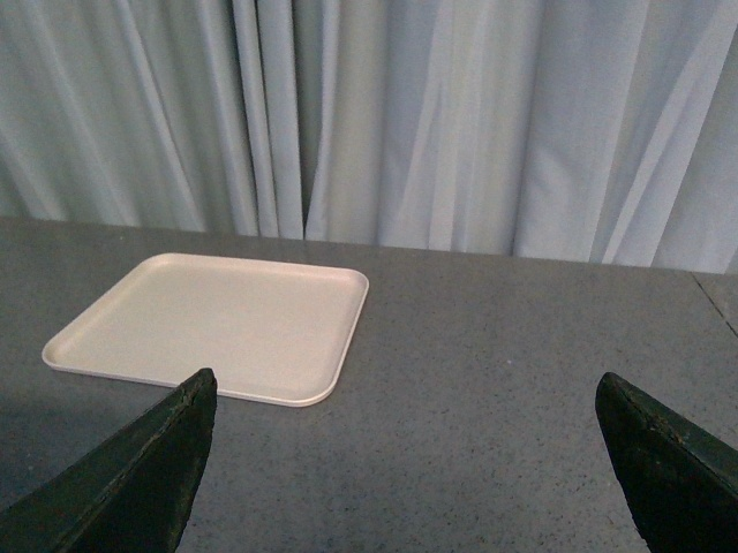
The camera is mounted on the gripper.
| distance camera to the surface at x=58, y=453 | 37 cm |
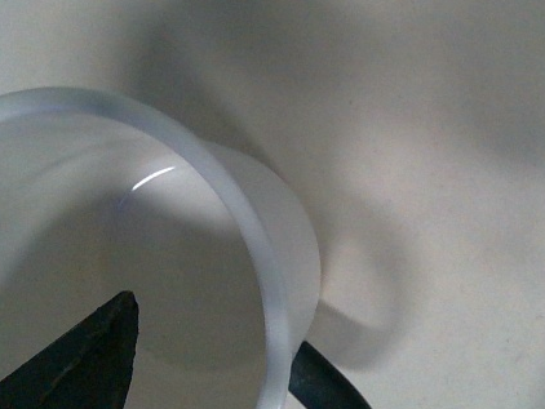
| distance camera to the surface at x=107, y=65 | 19 cm |
